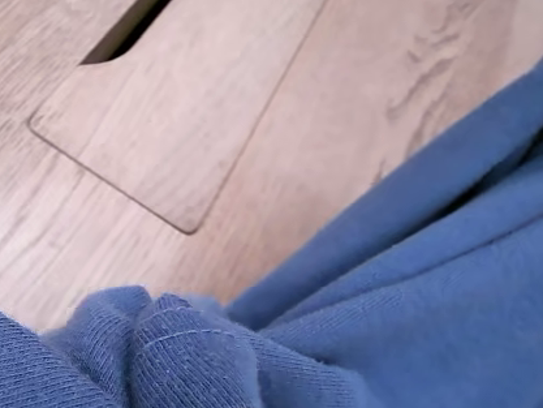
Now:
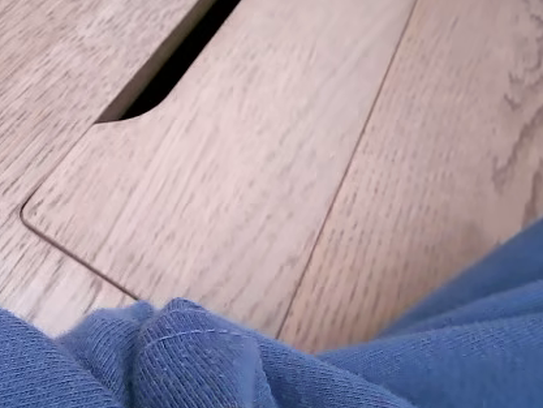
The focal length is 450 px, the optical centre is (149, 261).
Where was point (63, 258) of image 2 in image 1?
[57, 154]
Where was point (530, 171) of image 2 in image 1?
[420, 109]
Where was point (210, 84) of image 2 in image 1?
[165, 39]
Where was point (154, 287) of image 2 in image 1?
[120, 176]
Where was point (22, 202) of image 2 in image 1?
[29, 116]
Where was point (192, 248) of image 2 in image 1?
[148, 152]
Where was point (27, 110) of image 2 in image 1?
[31, 54]
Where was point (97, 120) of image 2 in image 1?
[81, 63]
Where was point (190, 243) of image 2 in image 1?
[147, 148]
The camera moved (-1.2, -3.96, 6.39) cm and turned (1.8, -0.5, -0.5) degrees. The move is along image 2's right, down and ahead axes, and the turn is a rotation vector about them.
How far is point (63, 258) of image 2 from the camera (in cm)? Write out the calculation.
Match in image 1: (57, 154)
Lens distortion: small
With the camera's turn undone = (57, 154) rotated by (-1.8, 0.5, 0.5) degrees = (63, 168)
Parallax in y = 168 − 258 = -90 px
Pixels from centre = 168 − 261 = -93 px
Depth = (focal length × move down − pixels from centre × move ahead) ÷ parallax = (450 × (-3.96) − (-93) × 6.39) ÷ (-90) = (-1782 − (-594.27)) ÷ (-90) = -1187.73 ÷ (-90) = 13.2 cm
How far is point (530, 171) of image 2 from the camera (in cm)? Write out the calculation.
Match in image 1: (420, 109)
Lens distortion: small
With the camera's turn undone = (420, 109) rotated by (-1.8, 0.5, 0.5) degrees = (424, 126)
Parallax in x = 424 − 530 = -106 px
Pixels from centre = 424 − 149 = 275 px
Depth = (focal length × move right − pixels from centre × move ahead) ÷ parallax = (450 × (-1.2) − 275 × 6.39) ÷ (-106) = (-540 − 1757.25) ÷ (-106) = -2297.25 ÷ (-106) = 21.7 cm
